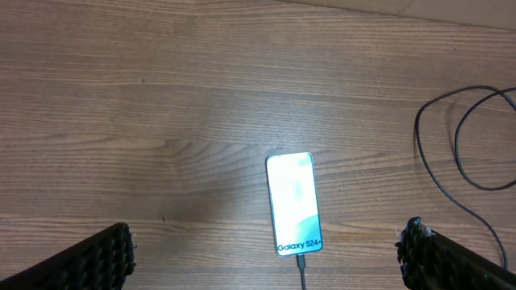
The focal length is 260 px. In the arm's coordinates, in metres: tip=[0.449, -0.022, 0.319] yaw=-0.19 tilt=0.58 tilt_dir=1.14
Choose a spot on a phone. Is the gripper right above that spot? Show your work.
Phone: pixel (291, 170)
Spot straight below the gripper: (226, 188)
Gap right in the picture ≈ 0.102 m
Gap up in the picture ≈ 0.030 m
Picture right, in the arm's axes = (cos(yaw), sin(yaw)) = (cos(-0.19), sin(-0.19)) = (0.982, -0.189)
Picture up, in the arm's axes = (-sin(yaw), cos(yaw)) = (0.189, 0.982)
Move = gap right · picture right + gap up · picture up = 0.102 · (0.982, -0.189) + 0.030 · (0.189, 0.982) = (0.106, 0.010) m
Target = tip + move = (0.449, -0.022) + (0.106, 0.010) = (0.555, -0.012) m
Length of the move = √(0.106² + 0.010²) = 0.106 m
Lined up (within 0.02 m)? 0.106 ≥ 0.02, so no
